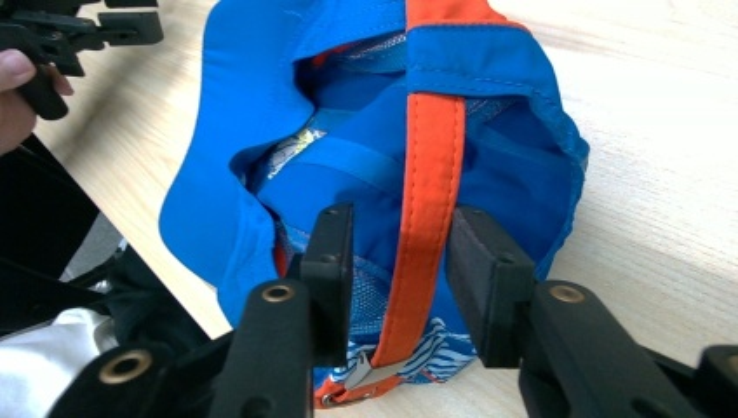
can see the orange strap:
yes
